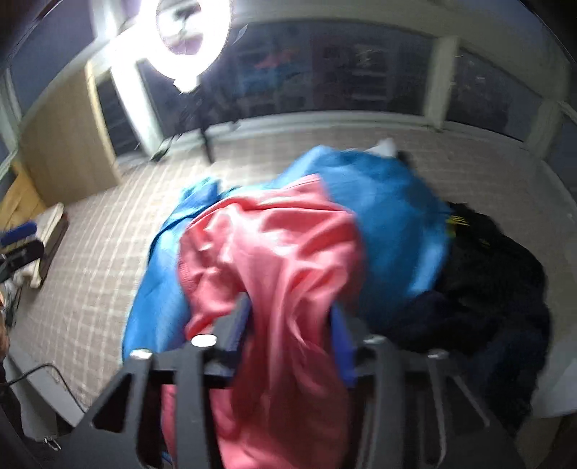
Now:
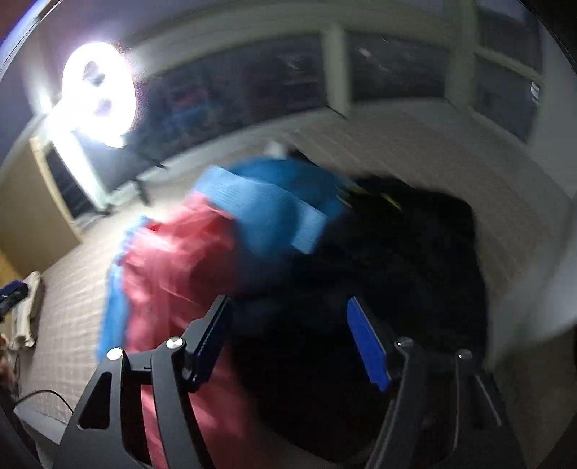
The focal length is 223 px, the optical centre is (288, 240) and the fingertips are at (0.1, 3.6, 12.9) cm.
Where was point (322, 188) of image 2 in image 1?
[432, 209]
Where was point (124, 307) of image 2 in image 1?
[174, 296]
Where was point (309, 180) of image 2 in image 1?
[420, 195]
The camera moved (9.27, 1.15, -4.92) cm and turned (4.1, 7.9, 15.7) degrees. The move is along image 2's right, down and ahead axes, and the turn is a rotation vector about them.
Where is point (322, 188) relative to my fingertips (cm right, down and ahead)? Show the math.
Match in image 1: (432, 209)
Lens distortion: too large to triangulate
Estimated depth ≈ 34.4 cm
Right of the camera ≈ 5.4 cm
Down from the camera ≈ -8.2 cm
From the fingertips = (right, down, depth) − fingertips = (5.4, -8.2, 34.4) − (0.1, 3.6, 12.9) = (5.3, -11.8, 21.5) cm
Between the fingers? no
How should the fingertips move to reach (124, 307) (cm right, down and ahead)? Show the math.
Match in image 1: (174, 296)
Lens distortion: too large to triangulate
Estimated depth ≈ 20.3 cm
Right of the camera ≈ -19.7 cm
Down from the camera ≈ 8.0 cm
From the fingertips = (right, down, depth) − fingertips = (-19.7, 8.0, 20.3) − (0.1, 3.6, 12.9) = (-19.8, 4.4, 7.4) cm
Between the fingers? no
